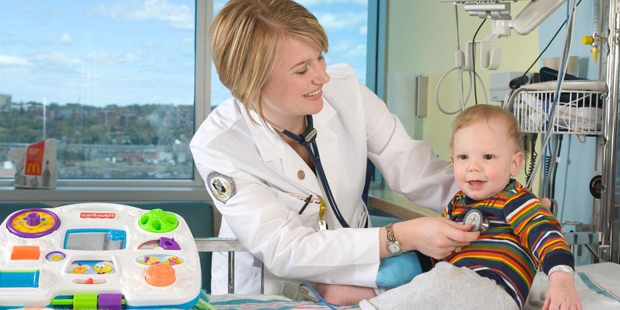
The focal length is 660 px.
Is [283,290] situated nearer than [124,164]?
Yes

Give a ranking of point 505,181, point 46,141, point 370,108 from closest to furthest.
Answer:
point 505,181
point 370,108
point 46,141

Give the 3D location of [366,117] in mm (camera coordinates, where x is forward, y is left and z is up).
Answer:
(1703, -145, 97)

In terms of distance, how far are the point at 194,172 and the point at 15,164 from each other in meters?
1.02

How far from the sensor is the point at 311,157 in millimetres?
1542

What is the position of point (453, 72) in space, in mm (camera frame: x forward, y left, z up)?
(3029, -659, 377)

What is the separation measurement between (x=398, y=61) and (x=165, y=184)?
1588mm

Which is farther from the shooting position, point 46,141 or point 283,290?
point 46,141

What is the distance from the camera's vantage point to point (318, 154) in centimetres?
156

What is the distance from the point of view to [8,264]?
1.00 m

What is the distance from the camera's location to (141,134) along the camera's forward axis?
4.08m

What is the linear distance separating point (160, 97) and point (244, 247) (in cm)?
280

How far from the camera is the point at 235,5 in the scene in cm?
150

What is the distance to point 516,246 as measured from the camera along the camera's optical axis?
123 centimetres

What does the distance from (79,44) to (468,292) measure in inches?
135

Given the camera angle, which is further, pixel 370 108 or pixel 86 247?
pixel 370 108

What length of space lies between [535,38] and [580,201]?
604 mm

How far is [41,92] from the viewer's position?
395 centimetres

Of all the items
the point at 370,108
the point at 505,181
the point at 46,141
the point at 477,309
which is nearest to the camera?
the point at 477,309

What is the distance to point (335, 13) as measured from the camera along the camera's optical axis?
4.13m

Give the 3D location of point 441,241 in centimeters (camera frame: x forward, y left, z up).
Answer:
(122, -24, -16)

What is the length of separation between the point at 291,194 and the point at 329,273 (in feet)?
0.77

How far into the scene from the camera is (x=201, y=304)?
3.44 feet
